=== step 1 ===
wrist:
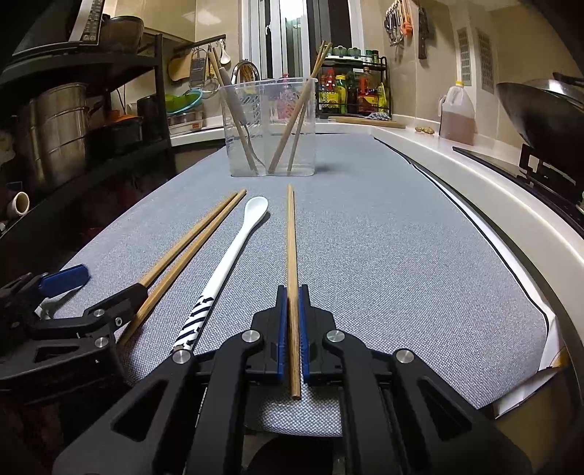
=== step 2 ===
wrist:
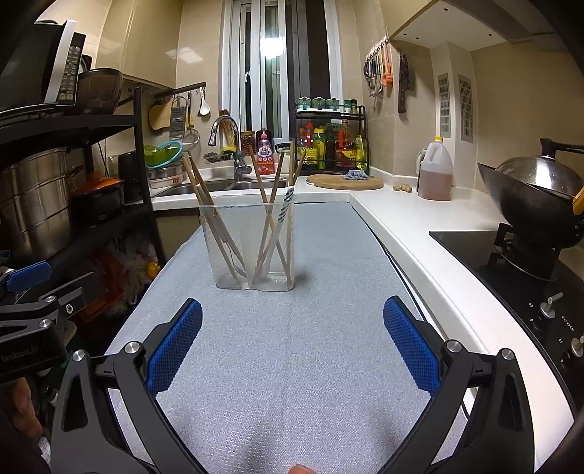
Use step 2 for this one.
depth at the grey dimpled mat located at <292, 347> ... 26.0 centimetres.
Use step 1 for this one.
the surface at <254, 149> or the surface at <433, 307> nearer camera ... The surface at <433, 307>.
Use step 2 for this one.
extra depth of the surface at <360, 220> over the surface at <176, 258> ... 15.7 centimetres.
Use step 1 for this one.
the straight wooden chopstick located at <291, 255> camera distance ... 16.3 centimetres.
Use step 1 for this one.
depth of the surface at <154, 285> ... 14.1 centimetres.
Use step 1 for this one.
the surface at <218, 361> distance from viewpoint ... 6.4 centimetres.
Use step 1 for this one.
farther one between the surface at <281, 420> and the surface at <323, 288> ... The surface at <323, 288>.
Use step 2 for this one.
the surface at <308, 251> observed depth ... 49.0 centimetres.
